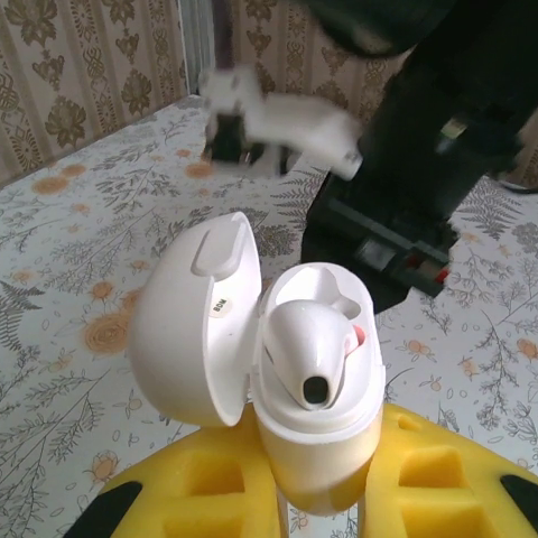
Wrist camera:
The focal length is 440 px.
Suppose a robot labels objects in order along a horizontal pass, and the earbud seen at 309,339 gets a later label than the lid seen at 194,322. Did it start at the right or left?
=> Left.
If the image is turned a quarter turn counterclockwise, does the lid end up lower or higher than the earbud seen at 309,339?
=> Lower.
